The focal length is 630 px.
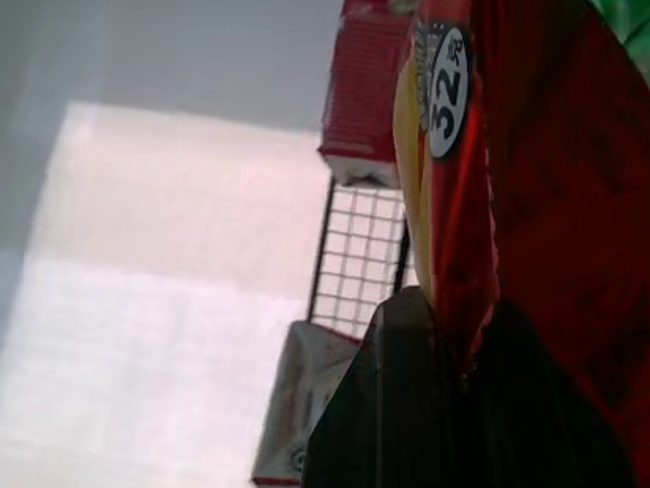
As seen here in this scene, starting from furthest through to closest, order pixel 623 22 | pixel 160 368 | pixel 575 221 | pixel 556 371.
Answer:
pixel 160 368
pixel 623 22
pixel 575 221
pixel 556 371

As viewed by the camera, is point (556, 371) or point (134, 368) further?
point (134, 368)

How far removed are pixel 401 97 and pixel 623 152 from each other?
0.04m

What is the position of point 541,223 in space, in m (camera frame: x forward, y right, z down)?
(0.098, 0.035, -0.003)

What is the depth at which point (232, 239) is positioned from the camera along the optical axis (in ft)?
2.56

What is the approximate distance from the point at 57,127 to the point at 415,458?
2.838 feet

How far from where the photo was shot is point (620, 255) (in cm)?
10.8

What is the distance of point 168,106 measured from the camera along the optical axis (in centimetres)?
80.7

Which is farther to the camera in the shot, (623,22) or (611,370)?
(623,22)

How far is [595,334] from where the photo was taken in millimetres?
104

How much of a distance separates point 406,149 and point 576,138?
0.03 meters

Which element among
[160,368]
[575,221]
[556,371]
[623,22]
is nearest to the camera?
[556,371]

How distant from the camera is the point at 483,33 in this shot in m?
0.07

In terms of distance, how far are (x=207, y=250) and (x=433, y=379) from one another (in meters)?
0.73

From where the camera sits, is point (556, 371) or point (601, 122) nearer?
point (556, 371)

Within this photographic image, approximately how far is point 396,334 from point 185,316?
28.91 inches

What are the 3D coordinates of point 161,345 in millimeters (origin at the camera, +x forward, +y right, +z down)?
(787, -201, 125)

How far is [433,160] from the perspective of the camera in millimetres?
93

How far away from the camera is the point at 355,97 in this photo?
30.7 cm

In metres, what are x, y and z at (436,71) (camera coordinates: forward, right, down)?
(0.095, 0.017, -0.026)

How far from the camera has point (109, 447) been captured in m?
0.79

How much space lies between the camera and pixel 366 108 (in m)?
0.30

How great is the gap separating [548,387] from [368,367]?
0.02 m
